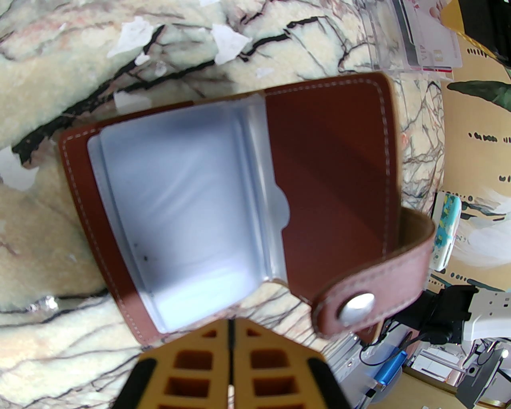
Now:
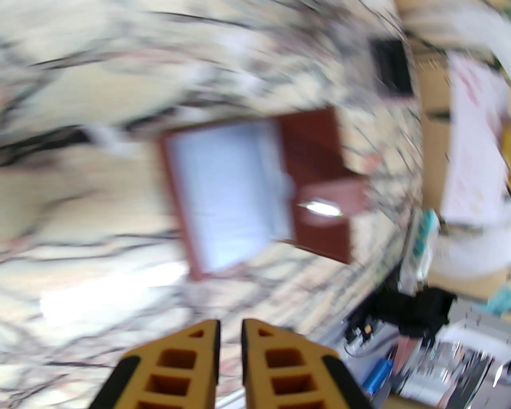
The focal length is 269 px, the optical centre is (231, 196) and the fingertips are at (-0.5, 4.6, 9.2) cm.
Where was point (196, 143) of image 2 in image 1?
[126, 145]
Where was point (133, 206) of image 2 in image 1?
[52, 260]
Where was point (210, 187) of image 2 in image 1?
[155, 209]
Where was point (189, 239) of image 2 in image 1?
[136, 291]
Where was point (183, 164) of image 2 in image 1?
[106, 180]
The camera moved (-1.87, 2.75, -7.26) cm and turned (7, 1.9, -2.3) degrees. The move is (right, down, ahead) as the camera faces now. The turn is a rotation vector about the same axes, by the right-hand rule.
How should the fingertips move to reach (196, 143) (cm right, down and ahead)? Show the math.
Same point in image 1: (126, 145)
Lens distortion: small
Without the rotation = (126, 145) rotated by (-7, -1.9, 2.3) degrees = (119, 174)
Parallax in x = 119 - 196 = -77 px
Pixels from centre = 119 - 231 = -112 px
Depth = (focal length · move right - pixels from centre · move ahead) / parallax = (269 · (-1.87) - (-112) · (-7.26)) / (-77) = (-503.03 - 813.12) / (-77) = -1316.15 / (-77) = 17.1 cm
Right of the camera = (x - centre x) · depth / focal length = (196 - 231) · 17.1 / 269 = -2.2 cm
Down from the camera = (y - centre y) · depth / focal length = (143 - 196) · 17.1 / 269 = -3.4 cm
From the fingertips = (right, down, depth) - fingertips = (-2.2, -3.4, 17.1) - (-0.5, 4.6, 9.2) = (-1.7, -8.0, 7.9) cm
Between the fingers? no
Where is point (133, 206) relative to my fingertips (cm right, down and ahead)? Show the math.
Same point in image 1: (52, 260)
Lens distortion: too large to triangulate
Estimated depth ≈ 15.5 cm
Right of the camera ≈ -5.9 cm
Down from the camera ≈ 0.6 cm
From the fingertips = (right, down, depth) - fingertips = (-5.9, 0.6, 15.5) - (-0.5, 4.6, 9.2) = (-5.4, -4.0, 6.3) cm
Between the fingers? no
